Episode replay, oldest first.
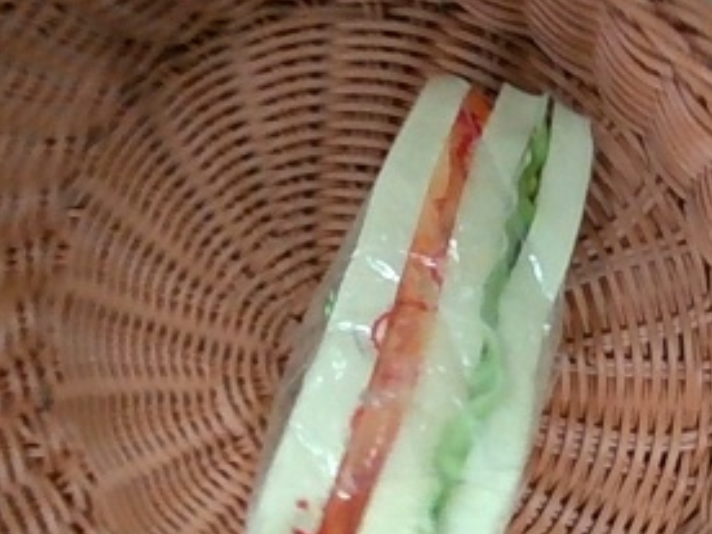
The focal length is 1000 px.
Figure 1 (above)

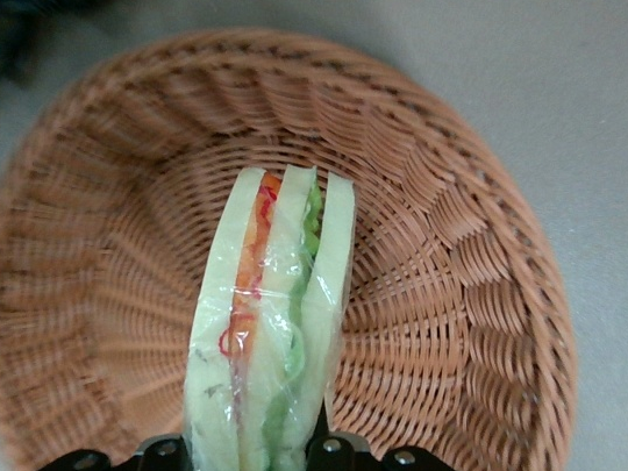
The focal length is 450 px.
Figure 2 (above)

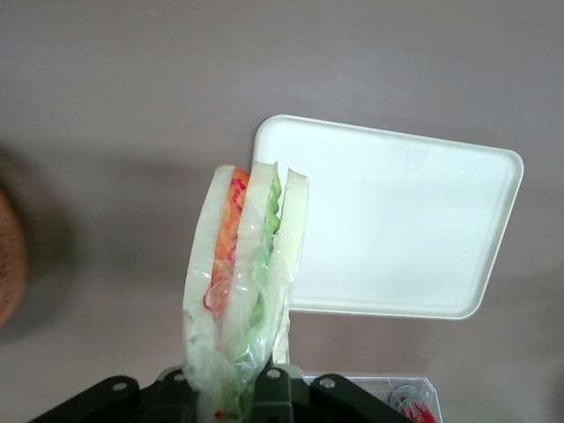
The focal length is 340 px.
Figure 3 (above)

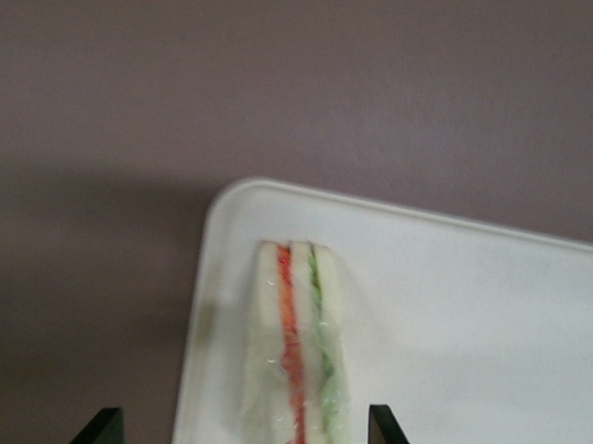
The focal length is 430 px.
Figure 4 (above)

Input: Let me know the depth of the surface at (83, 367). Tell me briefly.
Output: Roughly 0.295m from the viewpoint.
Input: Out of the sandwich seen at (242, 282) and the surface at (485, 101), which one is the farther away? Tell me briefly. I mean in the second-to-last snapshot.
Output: The surface at (485, 101) lies farther out.
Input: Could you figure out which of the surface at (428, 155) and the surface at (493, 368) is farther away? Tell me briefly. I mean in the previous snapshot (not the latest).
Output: The surface at (493, 368).
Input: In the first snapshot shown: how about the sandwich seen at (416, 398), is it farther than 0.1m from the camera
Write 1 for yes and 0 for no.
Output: 1
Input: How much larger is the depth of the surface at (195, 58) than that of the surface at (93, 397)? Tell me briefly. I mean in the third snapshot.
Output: Something like 0.296m.
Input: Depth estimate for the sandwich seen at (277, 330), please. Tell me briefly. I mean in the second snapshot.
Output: That's 0.125m.
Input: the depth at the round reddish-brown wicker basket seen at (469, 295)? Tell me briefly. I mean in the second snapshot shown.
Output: It's 0.211m away.
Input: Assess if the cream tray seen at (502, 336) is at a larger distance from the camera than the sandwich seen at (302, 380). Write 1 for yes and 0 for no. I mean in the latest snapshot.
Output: 1
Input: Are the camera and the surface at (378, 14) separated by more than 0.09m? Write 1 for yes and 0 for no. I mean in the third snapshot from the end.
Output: 1
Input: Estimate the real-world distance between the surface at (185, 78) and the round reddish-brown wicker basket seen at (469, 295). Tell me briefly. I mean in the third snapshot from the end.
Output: Straight line: 0.163m.
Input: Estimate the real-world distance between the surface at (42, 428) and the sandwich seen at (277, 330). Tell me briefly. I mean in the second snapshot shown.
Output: Roughly 0.206m.
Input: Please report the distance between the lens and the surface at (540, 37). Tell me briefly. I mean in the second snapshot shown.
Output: 0.203m or so.
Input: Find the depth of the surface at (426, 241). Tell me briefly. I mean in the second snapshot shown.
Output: Depth: 0.215m.
